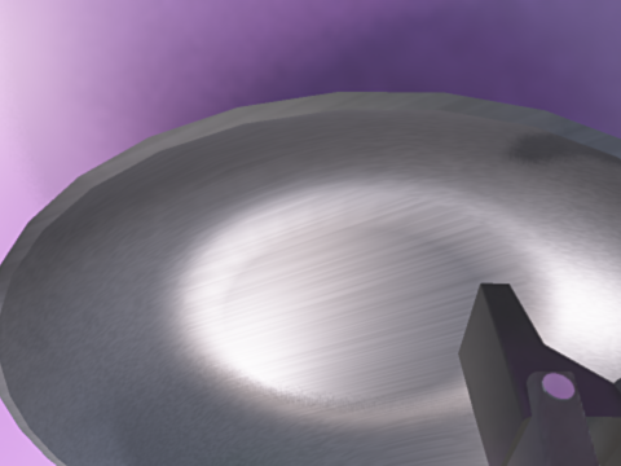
Input: please estimate depth for the spot at pixel [529, 215]
Output: 5.2 in
Input: Judge whether the spot at pixel [131, 445] lies more than 10 in away from the camera.
Output: nope
Input: how far the spot at pixel [529, 215] from the bowl @ [340, 282]
Output: 2.1 in
Input: Is the bowl @ [340, 282] in excess of 9 in from the lens?
Output: nope
Input: please estimate depth for the spot at pixel [132, 29]
Output: 4.6 in
Input: So how far away from us is the spot at pixel [588, 55] in this picture?
Output: 4.6 in
Input: Work out how far the spot at pixel [131, 445] is from the spot at pixel [531, 311].
Output: 5.3 in
Input: Camera-to-spot at pixel [404, 285] range?
Output: 6.2 in
